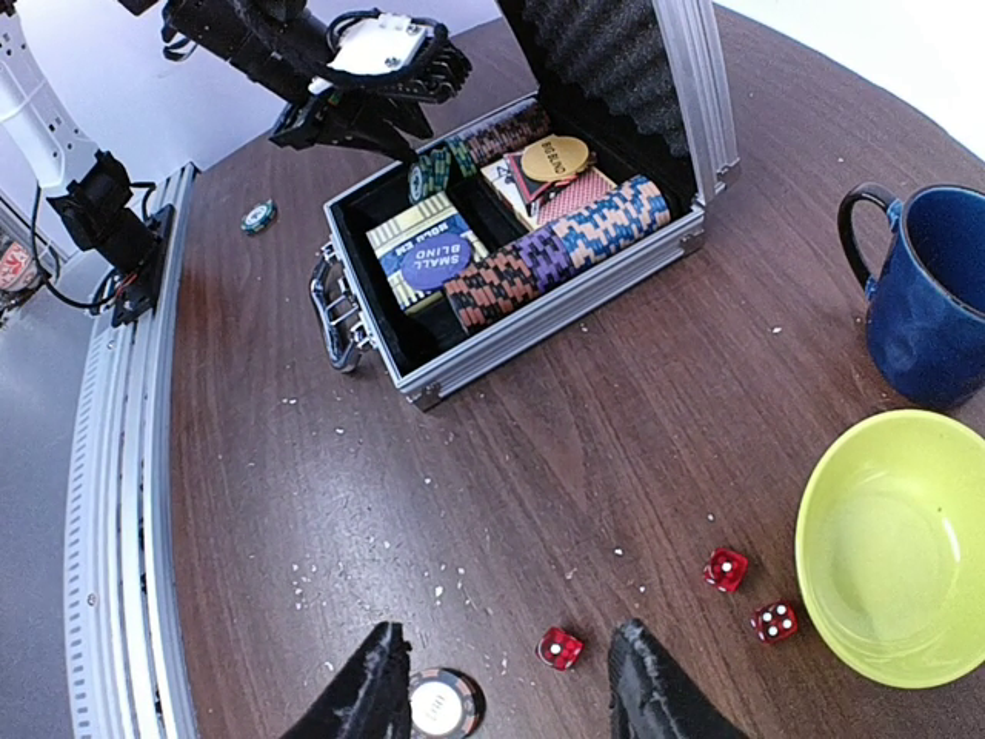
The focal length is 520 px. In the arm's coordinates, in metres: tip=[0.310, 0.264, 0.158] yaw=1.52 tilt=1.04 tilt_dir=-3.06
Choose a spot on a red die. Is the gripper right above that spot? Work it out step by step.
Red die: pixel (559, 647)
Where the gripper would land: (583, 664)
Offset right in the image ≈ -0.009 m
Offset up in the image ≈ 0.008 m
Image right, in the arm's axes = (cos(yaw), sin(yaw)) = (cos(1.52), sin(1.52)) = (0.051, 0.999)
Image up, in the arm's axes = (-sin(yaw), cos(yaw)) = (-0.999, 0.051)
Move = offset right × image right + offset up × image up = -0.009 × (0.051, 0.999) + 0.008 × (-0.999, 0.051) = (-0.008, -0.009) m
Target = tip + move = (0.310, 0.264) + (-0.008, -0.009) = (0.302, 0.255) m
Length of the move = √((-0.008)² + (-0.009)²) = 0.012 m
Lined up (within 0.02 m)? 0.012 < 0.02, so yes
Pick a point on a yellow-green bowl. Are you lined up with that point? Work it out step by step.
Yellow-green bowl: pixel (890, 522)
Where the gripper would land: (583, 664)
Offset right in the image ≈ 0.151 m
Offset up in the image ≈ 0.038 m
Image right, in the arm's axes = (cos(yaw), sin(yaw)) = (cos(1.52), sin(1.52)) = (0.051, 0.999)
Image up, in the arm's axes = (-sin(yaw), cos(yaw)) = (-0.999, 0.051)
Move = offset right × image right + offset up × image up = 0.151 × (0.051, 0.999) + 0.038 × (-0.999, 0.051) = (-0.030, 0.153) m
Target = tip + move = (0.310, 0.264) + (-0.030, 0.153) = (0.280, 0.417) m
Length of the move = √((-0.030)² + 0.153²) = 0.156 m
Lined up (within 0.02 m)? 0.156 ≥ 0.02, so no
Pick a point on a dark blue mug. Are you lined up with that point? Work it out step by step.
Dark blue mug: pixel (925, 327)
Where the gripper would land: (583, 664)
Offset right in the image ≈ 0.177 m
Offset up in the image ≈ 0.107 m
Image right, in the arm's axes = (cos(yaw), sin(yaw)) = (cos(1.52), sin(1.52)) = (0.051, 0.999)
Image up, in the arm's axes = (-sin(yaw), cos(yaw)) = (-0.999, 0.051)
Move = offset right × image right + offset up × image up = 0.177 × (0.051, 0.999) + 0.107 × (-0.999, 0.051) = (-0.098, 0.182) m
Target = tip + move = (0.310, 0.264) + (-0.098, 0.182) = (0.212, 0.446) m
Length of the move = √((-0.098)² + 0.182²) = 0.207 m
Lined up (within 0.02 m)? 0.207 ≥ 0.02, so no
